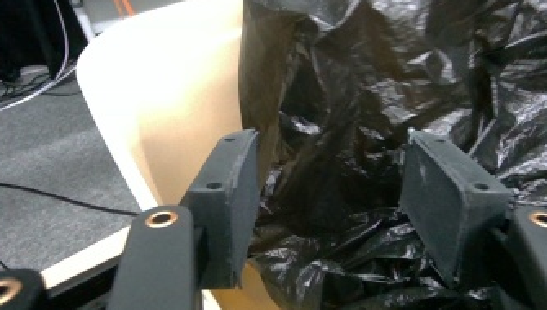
> Is the pale tabletop seen at <162, 90> farther from the camera than pixel <54, 139>, or is it the other way around? Answer in a sentence.
I think pixel <54, 139>.
> Is pixel <124, 97> farther from the camera than pixel <538, 263>, or is it the other way around? Answer in a sentence.
I think pixel <124, 97>.
> Is pixel <103, 199> farther from the camera than pixel <13, 75>, or is it the other way around? Answer in a sentence.
I think pixel <13, 75>.
> Need depth of pixel <44, 121> from the camera. Answer in m. Tell me briefly.
About 1.53 m.
> How far is pixel <54, 139> from the pale tabletop seen at <162, 90>? Answer in m. Tell me briefly.
approx 1.53 m
> depth from camera for pixel <4, 30>
Answer in m. Tell me briefly.
1.62 m, roughly.
